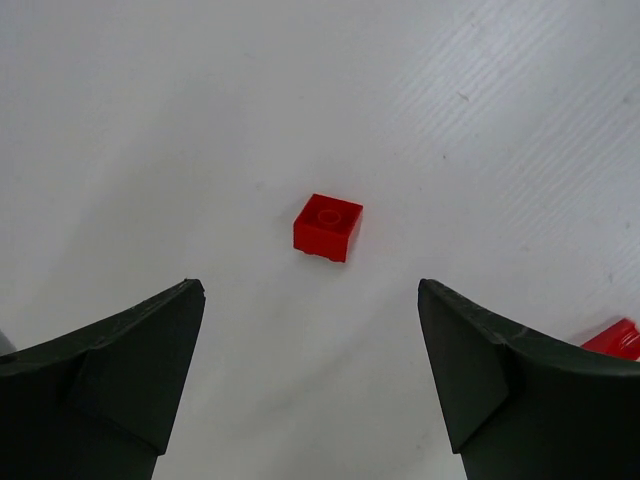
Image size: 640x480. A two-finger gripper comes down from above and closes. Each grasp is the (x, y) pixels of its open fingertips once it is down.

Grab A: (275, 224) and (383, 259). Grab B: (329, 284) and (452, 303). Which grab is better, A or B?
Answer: A

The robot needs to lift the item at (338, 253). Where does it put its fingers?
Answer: [[289, 215], [375, 238]]

